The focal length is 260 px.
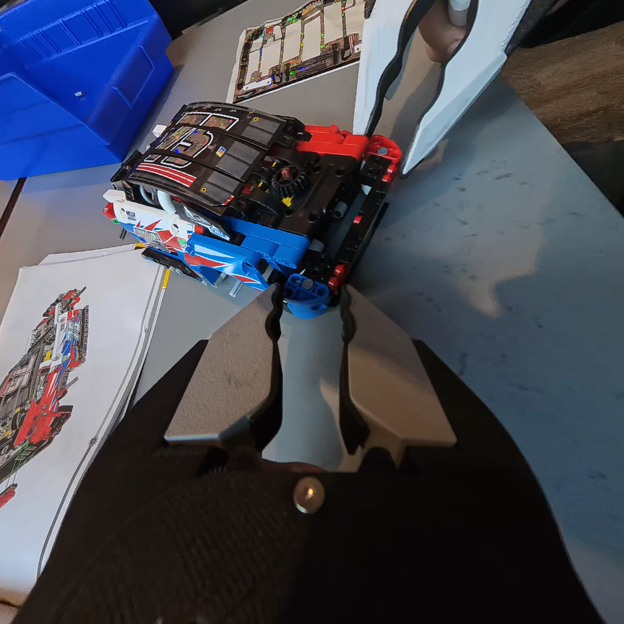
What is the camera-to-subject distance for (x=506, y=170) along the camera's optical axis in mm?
175

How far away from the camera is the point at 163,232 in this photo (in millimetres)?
166

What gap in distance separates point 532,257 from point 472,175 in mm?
72

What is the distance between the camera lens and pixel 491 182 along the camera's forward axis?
17.5 centimetres

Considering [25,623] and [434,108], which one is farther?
[434,108]

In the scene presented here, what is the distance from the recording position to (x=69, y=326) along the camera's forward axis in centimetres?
23.7

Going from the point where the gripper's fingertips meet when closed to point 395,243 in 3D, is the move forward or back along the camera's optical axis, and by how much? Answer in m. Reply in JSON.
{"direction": "forward", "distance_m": 0.026}

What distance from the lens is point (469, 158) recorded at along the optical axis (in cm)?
18.6

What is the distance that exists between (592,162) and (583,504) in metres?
0.302

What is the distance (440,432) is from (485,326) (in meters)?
0.104

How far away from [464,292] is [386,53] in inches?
5.37

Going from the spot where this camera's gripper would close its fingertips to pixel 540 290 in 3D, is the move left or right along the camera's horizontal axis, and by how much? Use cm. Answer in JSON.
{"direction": "right", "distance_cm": 12.5}

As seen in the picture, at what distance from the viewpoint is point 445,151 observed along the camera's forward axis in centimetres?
19.4

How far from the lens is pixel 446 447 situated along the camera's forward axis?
2.43 inches

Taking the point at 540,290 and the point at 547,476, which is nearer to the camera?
the point at 547,476

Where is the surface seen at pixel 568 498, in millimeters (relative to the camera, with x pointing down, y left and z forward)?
(79, -108, 111)

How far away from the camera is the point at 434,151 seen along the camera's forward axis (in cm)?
19.7

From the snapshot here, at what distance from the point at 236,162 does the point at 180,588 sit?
0.558 ft

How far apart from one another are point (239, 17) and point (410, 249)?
47.8 cm

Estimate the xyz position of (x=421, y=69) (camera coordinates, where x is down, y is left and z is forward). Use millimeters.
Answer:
(-217, -98, 234)

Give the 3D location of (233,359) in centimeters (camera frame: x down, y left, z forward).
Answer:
(1.5, 2.5, 8.5)

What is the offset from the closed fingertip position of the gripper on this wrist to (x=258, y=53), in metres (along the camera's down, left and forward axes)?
(-0.307, 0.066, 0.174)

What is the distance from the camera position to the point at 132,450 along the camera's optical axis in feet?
0.198

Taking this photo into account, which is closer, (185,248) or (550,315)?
(550,315)

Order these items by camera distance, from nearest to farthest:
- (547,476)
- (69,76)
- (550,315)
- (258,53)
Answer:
(547,476), (550,315), (258,53), (69,76)

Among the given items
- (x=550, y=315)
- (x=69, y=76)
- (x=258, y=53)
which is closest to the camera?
(x=550, y=315)

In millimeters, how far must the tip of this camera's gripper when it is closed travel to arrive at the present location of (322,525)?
119
